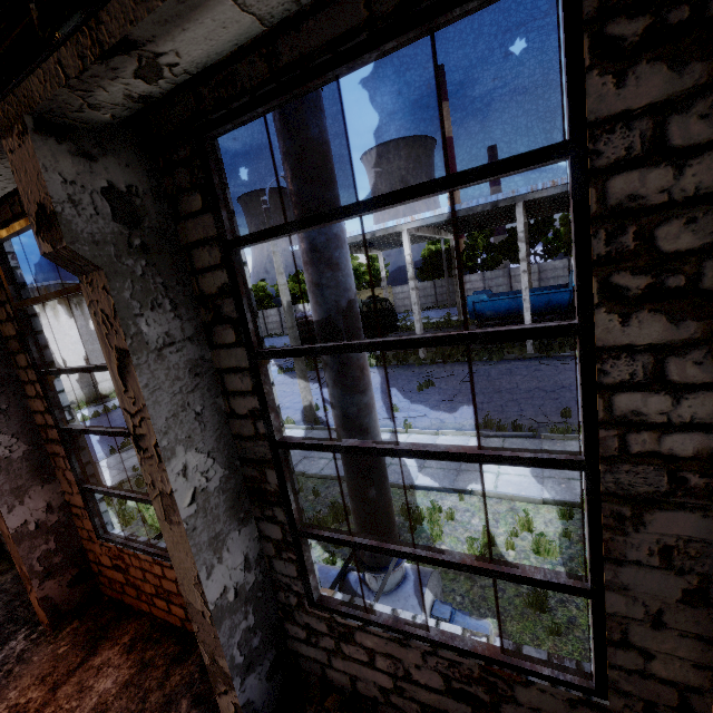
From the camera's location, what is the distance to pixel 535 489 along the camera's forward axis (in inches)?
325

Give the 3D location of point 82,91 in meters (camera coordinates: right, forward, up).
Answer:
(-1.82, 2.37, 1.76)

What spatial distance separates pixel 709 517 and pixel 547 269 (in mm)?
44532

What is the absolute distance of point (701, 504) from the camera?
221 cm

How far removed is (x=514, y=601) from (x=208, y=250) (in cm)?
672

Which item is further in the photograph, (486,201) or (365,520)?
(486,201)

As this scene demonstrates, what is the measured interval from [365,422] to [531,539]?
191 inches

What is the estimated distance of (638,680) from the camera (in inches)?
105

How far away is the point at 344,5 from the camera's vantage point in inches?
92.3

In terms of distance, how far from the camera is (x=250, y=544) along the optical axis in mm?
4094

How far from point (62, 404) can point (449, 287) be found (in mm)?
43598

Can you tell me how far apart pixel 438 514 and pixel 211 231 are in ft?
23.9

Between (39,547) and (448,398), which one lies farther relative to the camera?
(448,398)

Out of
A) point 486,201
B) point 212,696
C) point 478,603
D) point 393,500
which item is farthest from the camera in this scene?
point 486,201

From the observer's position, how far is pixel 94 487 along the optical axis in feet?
19.3

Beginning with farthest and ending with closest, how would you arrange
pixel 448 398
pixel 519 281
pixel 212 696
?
pixel 519 281 > pixel 448 398 > pixel 212 696

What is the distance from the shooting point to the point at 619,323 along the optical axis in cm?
215

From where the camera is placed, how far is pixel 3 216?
15.8 feet

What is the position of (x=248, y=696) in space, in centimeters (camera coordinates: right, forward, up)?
(-119, 395, -377)

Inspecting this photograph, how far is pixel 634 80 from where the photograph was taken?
1848mm

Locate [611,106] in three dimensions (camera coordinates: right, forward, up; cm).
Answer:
(137, 191, 134)

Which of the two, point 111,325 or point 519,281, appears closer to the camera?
point 111,325

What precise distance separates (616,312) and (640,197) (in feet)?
2.08
